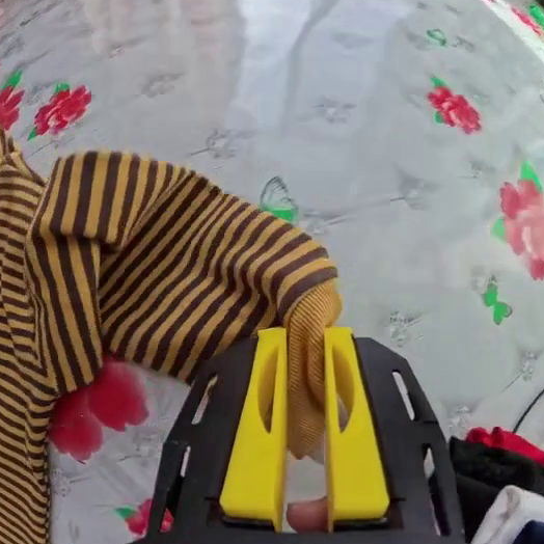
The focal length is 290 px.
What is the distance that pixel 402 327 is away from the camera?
0.784 feet

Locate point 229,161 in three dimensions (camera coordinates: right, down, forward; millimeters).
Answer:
(-39, -102, 261)

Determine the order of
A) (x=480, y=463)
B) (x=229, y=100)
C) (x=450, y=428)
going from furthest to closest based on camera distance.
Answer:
1. (x=229, y=100)
2. (x=450, y=428)
3. (x=480, y=463)

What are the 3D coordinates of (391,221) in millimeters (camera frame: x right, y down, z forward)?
(110, -51, 260)

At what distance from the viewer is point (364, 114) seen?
28.7 centimetres

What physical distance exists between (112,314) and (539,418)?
478mm

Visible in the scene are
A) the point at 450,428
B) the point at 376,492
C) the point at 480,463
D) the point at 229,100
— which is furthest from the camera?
the point at 229,100

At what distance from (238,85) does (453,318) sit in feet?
1.051

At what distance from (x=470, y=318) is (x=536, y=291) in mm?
125

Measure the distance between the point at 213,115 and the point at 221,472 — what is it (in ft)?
0.982

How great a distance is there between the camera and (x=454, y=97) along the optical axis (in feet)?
1.030

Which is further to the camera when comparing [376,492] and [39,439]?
[39,439]

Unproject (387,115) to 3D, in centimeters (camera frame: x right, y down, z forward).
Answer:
(12.2, -17.8, 29.0)

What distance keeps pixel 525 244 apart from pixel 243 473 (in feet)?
1.293

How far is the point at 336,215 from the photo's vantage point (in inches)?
10.10

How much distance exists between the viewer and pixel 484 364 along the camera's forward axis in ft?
0.776

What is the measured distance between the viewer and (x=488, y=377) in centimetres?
23.4

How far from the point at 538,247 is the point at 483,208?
105 mm

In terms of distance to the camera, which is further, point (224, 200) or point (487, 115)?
point (487, 115)

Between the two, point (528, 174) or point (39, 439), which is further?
point (528, 174)

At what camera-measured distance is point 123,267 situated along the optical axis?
221mm

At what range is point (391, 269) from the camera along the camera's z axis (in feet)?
0.820

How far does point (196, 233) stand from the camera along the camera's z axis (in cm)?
22.8
